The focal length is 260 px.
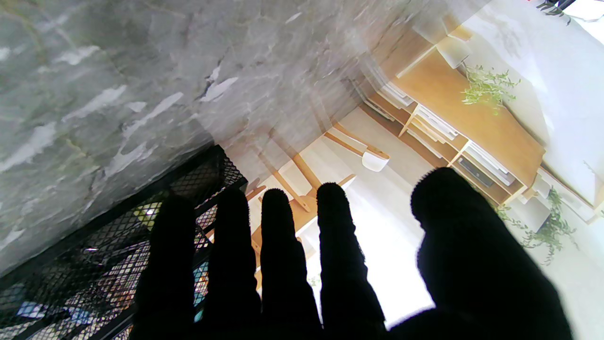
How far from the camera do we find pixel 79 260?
18.0cm

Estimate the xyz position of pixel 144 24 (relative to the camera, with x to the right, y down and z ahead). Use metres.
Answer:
(-0.054, -0.053, 0.091)

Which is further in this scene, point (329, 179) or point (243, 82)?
point (329, 179)

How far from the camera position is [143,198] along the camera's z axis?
0.190 m

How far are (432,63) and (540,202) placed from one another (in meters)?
0.382

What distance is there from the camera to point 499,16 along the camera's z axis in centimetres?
67.6

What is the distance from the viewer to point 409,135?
55.0 centimetres

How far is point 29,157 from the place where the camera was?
0.101 metres

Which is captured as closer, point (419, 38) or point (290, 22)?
point (290, 22)

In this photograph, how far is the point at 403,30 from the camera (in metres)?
0.335

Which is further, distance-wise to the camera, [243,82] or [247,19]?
[243,82]

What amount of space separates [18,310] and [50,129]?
15.6 cm

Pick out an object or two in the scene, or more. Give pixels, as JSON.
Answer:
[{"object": "organizer", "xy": [71, 284]}]

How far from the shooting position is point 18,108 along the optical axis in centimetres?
8.4

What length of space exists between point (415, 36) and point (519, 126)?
38.1cm

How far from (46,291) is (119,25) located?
0.637 feet

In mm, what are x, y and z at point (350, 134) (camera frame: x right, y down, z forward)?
(118, -80, 558)

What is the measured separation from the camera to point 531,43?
659mm
